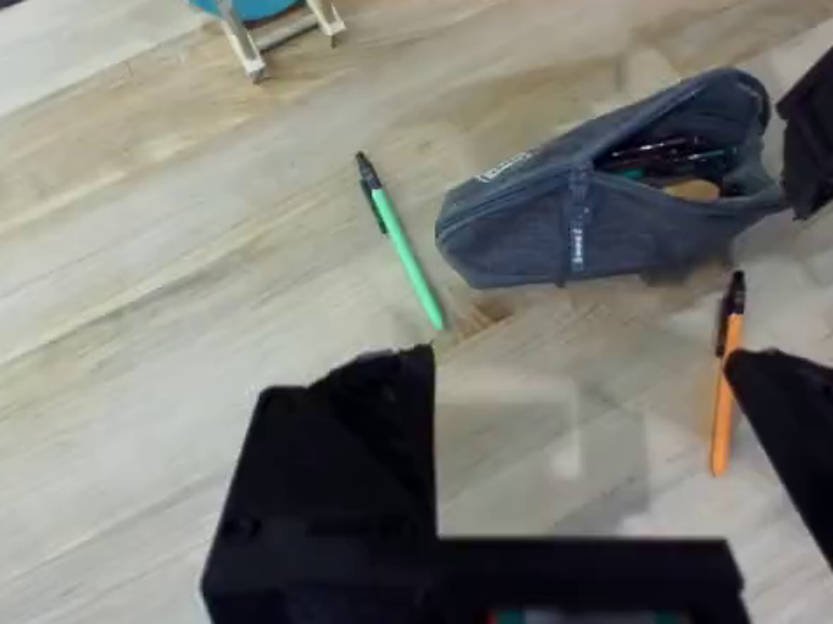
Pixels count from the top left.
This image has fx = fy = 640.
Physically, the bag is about 0.230 m in length.
